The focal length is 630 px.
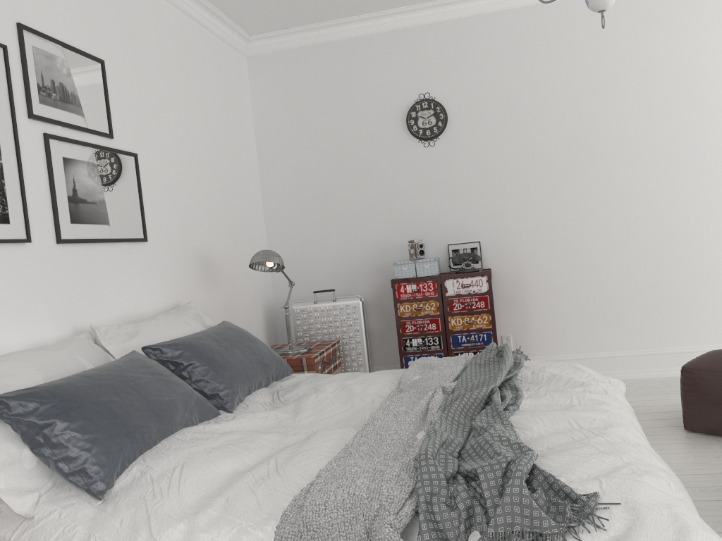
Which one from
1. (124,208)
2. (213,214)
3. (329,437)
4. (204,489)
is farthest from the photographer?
(213,214)

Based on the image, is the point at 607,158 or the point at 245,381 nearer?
the point at 245,381

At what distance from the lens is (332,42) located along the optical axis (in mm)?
5074

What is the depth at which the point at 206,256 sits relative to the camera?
4.16 m

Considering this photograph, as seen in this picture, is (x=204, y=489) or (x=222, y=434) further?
(x=222, y=434)

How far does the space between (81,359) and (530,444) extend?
168cm

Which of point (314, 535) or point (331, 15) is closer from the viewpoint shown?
point (314, 535)

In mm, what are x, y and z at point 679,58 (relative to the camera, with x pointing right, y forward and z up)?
(2314, 4545, 1540)

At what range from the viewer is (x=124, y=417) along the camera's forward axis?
2.05 m

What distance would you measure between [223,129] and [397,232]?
156 centimetres

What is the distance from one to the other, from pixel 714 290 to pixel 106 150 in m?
4.20

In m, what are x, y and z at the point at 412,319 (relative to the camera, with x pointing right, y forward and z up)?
(0.39, 4.78, -0.37)

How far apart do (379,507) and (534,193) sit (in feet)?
12.1

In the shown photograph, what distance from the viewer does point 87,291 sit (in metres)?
2.93

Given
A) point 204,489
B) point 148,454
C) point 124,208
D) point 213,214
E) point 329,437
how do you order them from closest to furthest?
point 204,489, point 148,454, point 329,437, point 124,208, point 213,214

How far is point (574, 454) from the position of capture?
1850mm

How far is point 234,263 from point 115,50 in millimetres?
1724

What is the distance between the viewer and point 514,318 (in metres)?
4.90

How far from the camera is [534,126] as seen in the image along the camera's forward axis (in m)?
4.78

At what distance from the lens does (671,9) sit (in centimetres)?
454

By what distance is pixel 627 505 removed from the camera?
1.51m

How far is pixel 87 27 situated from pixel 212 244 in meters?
1.59

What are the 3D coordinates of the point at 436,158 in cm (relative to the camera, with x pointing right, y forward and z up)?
(60, 495, 88)
